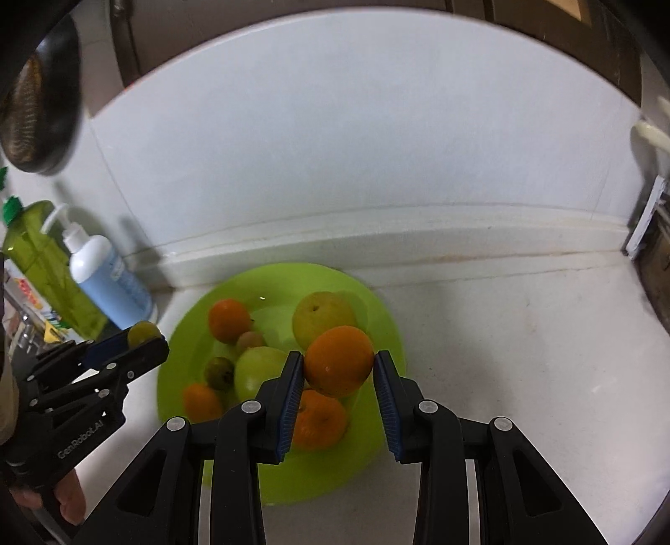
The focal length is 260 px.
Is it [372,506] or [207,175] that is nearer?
[372,506]

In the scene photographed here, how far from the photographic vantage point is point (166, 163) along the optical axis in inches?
7.25

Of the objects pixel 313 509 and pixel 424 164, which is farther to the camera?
pixel 424 164

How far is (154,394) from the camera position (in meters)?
0.198

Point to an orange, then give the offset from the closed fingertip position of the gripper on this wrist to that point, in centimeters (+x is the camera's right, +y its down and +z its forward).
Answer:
(338, 361), offset (-0.1, -0.5, -2.1)

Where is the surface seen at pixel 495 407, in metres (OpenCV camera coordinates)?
(0.123, 0.094, 0.159)

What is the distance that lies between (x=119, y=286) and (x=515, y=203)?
43.4 centimetres

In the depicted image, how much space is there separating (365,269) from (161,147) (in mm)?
244

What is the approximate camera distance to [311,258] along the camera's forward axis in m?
0.265

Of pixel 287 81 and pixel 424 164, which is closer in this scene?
pixel 287 81

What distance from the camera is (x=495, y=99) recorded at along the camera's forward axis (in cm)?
14.3

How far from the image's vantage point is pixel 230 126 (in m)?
0.169

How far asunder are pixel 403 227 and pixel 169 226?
0.254 m

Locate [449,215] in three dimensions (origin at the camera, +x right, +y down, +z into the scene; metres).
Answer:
(0.111, -0.072, 0.236)

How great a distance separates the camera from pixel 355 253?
26.0cm

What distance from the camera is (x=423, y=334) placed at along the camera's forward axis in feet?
0.701

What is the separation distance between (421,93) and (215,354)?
0.287 metres

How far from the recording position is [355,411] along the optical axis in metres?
0.166
